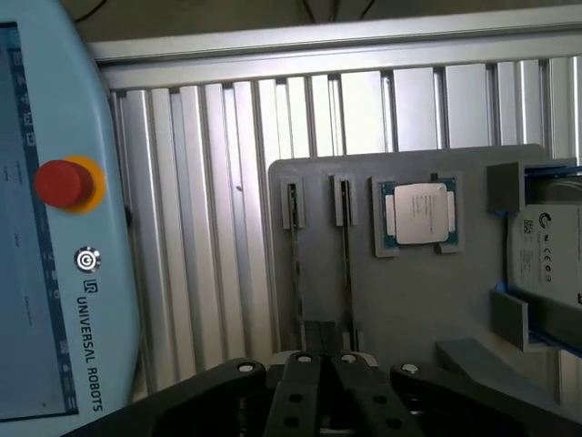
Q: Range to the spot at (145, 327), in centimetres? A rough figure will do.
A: 28 centimetres
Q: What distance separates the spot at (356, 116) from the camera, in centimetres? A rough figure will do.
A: 27 centimetres
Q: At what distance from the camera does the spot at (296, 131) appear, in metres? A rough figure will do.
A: 0.27 metres
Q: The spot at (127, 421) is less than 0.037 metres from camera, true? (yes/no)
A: No
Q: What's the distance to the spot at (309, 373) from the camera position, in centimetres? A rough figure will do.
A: 10 centimetres
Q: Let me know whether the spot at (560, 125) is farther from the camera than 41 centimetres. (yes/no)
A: No
